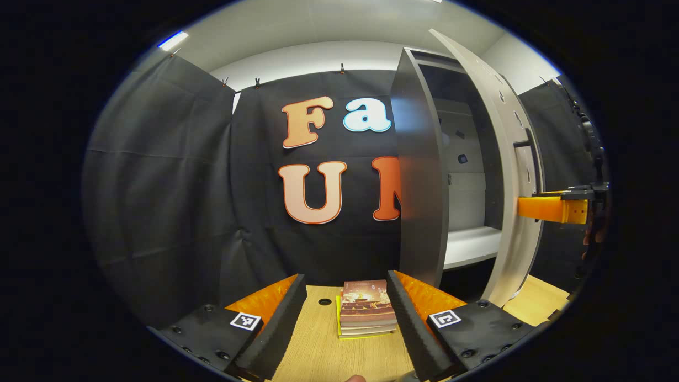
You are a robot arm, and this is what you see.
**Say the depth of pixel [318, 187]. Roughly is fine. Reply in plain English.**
The estimated depth of pixel [318, 187] from the camera is 80 cm.

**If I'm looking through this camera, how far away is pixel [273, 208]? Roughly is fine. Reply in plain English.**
The distance from the camera to pixel [273, 208] is 84 cm.

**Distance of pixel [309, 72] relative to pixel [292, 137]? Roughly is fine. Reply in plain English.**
Straight-line distance, pixel [292, 137] to pixel [309, 72]: 55 cm.

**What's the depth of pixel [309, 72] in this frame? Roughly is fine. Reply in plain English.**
The depth at pixel [309, 72] is 88 cm.

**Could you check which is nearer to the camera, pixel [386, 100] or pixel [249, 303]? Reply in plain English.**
Comparing pixel [386, 100] and pixel [249, 303], the smaller distance from the camera belongs to pixel [249, 303].

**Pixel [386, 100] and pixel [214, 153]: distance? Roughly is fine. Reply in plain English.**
The distance separating pixel [386, 100] and pixel [214, 153] is roughly 94 cm.

